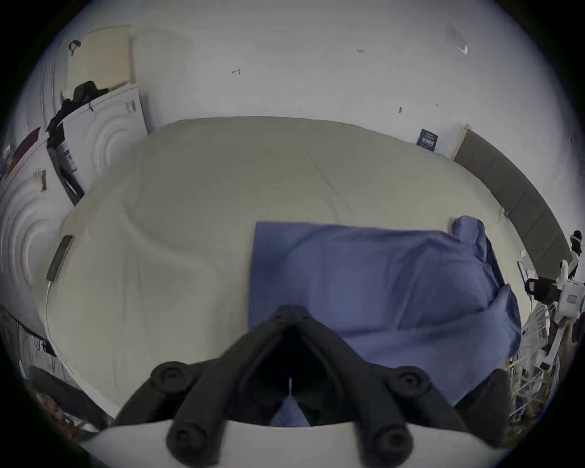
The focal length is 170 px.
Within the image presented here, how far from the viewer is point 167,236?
0.24m

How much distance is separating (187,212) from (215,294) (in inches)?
6.62

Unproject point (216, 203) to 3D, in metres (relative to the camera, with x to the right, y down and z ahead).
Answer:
(-0.142, -0.058, 0.296)

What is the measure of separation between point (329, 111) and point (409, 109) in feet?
1.77

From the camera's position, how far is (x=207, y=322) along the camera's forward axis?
0.574ft

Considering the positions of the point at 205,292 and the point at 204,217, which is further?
the point at 204,217

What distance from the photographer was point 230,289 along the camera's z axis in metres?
0.20

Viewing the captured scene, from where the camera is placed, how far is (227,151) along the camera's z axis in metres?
0.44

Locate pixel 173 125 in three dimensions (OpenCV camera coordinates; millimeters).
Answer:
(-694, -637, 715)

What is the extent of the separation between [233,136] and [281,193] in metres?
0.40

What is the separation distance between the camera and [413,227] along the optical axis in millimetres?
300

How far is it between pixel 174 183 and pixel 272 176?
23.4 cm

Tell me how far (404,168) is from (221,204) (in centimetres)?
58.4

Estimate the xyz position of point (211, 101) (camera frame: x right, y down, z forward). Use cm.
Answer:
(-47.6, -77.8, 74.0)

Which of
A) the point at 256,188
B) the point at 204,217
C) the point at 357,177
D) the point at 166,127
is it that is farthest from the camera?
the point at 166,127

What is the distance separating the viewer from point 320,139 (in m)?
0.57

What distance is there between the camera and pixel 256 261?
0.23m

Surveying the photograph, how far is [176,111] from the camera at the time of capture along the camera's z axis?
29.06 inches

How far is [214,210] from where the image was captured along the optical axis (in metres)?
0.28

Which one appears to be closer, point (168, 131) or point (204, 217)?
point (204, 217)

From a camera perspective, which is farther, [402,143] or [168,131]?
[402,143]

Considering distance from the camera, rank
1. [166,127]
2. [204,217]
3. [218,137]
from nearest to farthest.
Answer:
[204,217] → [218,137] → [166,127]

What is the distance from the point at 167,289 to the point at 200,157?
384 mm
